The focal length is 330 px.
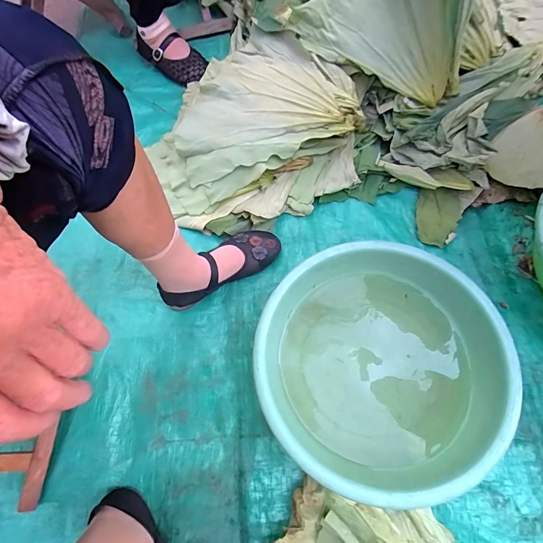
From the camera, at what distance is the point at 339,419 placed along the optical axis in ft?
1.682

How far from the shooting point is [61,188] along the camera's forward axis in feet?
0.913

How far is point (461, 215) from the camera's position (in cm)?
62.4

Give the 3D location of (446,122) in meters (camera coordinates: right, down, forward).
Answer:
(0.333, -0.283, 0.634)

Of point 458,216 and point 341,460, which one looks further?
point 458,216

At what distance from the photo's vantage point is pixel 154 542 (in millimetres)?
438

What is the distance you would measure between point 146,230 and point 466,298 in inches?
17.29

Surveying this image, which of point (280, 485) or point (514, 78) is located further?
point (514, 78)

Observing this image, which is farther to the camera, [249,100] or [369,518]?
[249,100]

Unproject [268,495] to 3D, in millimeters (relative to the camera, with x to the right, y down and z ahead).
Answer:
(-5, 326, 487)

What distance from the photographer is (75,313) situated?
0.178m

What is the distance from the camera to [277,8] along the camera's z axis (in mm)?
736

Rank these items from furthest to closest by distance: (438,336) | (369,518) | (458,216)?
(458,216)
(438,336)
(369,518)

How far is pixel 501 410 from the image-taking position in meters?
0.418

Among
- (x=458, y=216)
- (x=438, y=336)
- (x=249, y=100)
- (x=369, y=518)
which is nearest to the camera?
(x=369, y=518)

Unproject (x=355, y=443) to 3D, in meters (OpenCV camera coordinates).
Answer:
(0.126, 0.257, 0.499)

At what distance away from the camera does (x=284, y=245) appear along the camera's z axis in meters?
0.641

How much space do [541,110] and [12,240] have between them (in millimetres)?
900

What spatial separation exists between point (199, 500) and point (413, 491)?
30.5 cm

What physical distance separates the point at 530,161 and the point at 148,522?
0.871 metres

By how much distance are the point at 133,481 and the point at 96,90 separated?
532 millimetres

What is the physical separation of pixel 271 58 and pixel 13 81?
0.617 metres

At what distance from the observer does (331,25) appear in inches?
26.62
